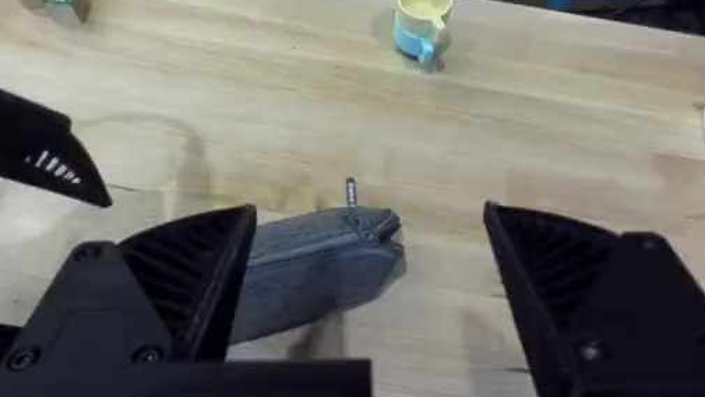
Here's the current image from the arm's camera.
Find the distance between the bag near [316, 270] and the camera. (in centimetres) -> 37.9 cm
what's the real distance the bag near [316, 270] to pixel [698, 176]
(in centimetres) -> 42.6 cm
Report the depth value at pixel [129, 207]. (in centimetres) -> 47.4 cm
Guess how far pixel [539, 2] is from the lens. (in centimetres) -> 168.6 cm
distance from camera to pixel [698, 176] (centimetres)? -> 53.0 cm
